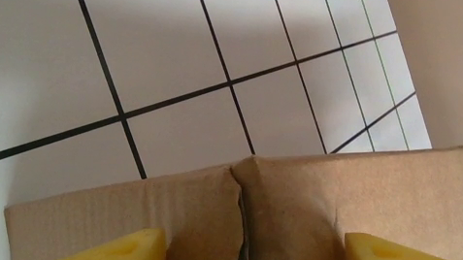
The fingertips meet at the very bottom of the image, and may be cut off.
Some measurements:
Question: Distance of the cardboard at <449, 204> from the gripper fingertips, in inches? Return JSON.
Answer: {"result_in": 4.1}

